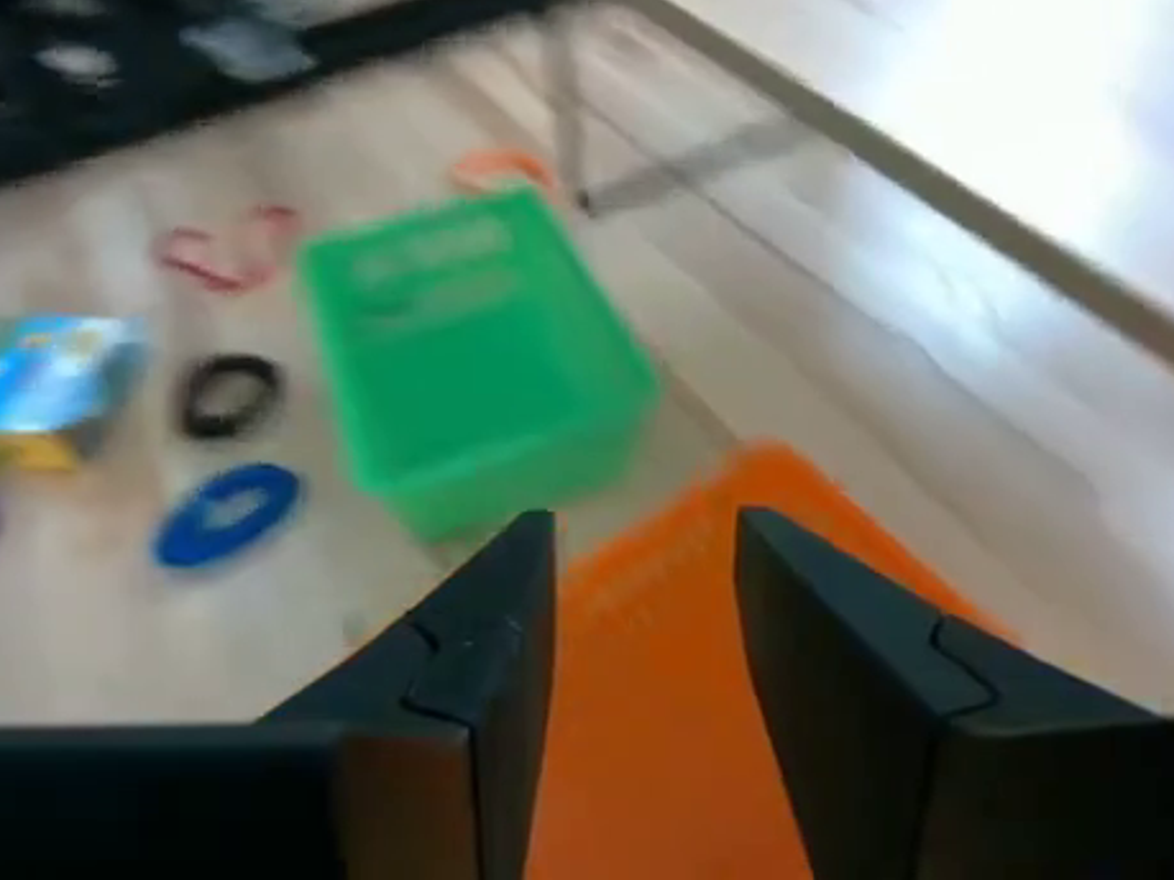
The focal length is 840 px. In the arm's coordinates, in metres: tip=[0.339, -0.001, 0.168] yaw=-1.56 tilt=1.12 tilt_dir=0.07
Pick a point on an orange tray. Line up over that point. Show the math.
Orange tray: at (658, 794)
Going straight down, the gripper lands: below the image
Gap right in the image ≈ -0.009 m
Gap up in the image ≈ 0.029 m
Image right, in the arm's axes = (cos(yaw), sin(yaw)) = (cos(-1.56), sin(-1.56)) = (0.011, -1.000)
Image up, in the arm's axes = (-sin(yaw), cos(yaw)) = (1.000, 0.011)
Move = gap right × image right + gap up × image up = -0.009 × (0.011, -1.000) + 0.029 × (1.000, 0.011) = (0.029, 0.009) m
New position = tip + move = (0.339, -0.001) + (0.029, 0.009) = (0.368, 0.008) m
Distance to move = √(0.029² + 0.009²) = 0.030 m
Lined up already (within 0.02 m)? 0.030 ≥ 0.02, so no
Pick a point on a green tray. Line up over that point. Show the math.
Green tray: at (482, 356)
Going straight down, the gripper lands: below the image
Gap right in the image ≈ -0.082 m
Gap up in the image ≈ 0.229 m
Image right, in the arm's axes = (cos(yaw), sin(yaw)) = (cos(-1.56), sin(-1.56)) = (0.011, -1.000)
Image up, in the arm's axes = (-sin(yaw), cos(yaw)) = (1.000, 0.011)
Move = gap right × image right + gap up × image up = -0.082 × (0.011, -1.000) + 0.229 × (1.000, 0.011) = (0.228, 0.085) m
New position = tip + move = (0.339, -0.001) + (0.228, 0.085) = (0.567, 0.084) m
Distance to move = √(0.228² + 0.085²) = 0.243 m
Lined up already (within 0.02 m)? 0.243 ≥ 0.02, so no
